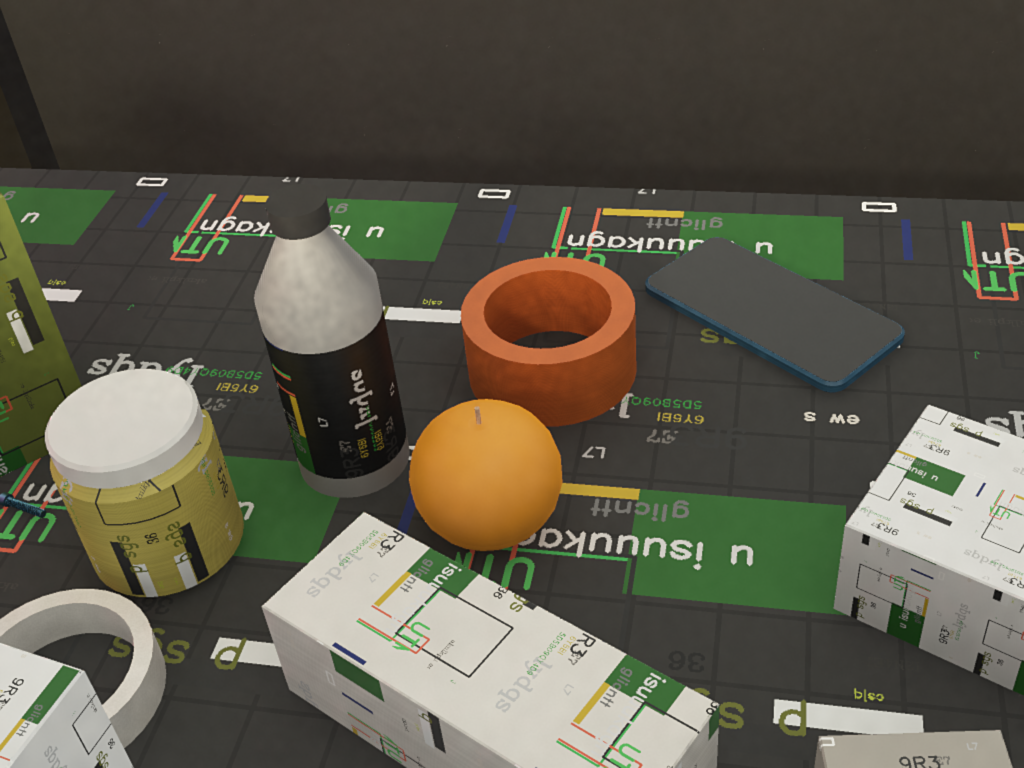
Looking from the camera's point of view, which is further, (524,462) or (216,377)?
(216,377)

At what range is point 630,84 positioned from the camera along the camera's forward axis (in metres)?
1.164

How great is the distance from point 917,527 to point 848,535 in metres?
0.031

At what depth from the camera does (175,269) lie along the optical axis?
0.884 metres

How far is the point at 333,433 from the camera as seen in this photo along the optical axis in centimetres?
66.6

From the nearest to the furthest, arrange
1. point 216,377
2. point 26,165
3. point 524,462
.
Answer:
1. point 524,462
2. point 216,377
3. point 26,165

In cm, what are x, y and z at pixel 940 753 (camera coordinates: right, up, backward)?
(16.6, -14.3, -48.2)

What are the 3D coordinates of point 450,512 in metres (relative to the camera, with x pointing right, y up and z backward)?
(-0.031, -0.064, -0.620)

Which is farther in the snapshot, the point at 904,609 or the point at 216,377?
the point at 216,377

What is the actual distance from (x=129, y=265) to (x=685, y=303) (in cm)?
39.9

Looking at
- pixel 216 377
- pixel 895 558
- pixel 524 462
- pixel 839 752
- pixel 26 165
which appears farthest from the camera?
pixel 26 165

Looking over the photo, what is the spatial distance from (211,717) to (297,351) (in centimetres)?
18.3

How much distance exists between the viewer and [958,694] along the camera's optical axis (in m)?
0.571

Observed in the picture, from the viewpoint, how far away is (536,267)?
2.519 feet

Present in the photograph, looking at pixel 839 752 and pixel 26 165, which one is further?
pixel 26 165

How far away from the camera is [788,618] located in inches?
24.06

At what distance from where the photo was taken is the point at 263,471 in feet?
2.363

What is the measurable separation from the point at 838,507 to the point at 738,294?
183 mm

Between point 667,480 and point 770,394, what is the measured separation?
94 mm

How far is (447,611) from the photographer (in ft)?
1.802

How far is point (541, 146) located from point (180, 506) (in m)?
0.704

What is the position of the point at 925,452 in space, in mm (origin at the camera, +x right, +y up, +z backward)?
(200, -33, -603)

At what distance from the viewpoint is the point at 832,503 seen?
665 mm
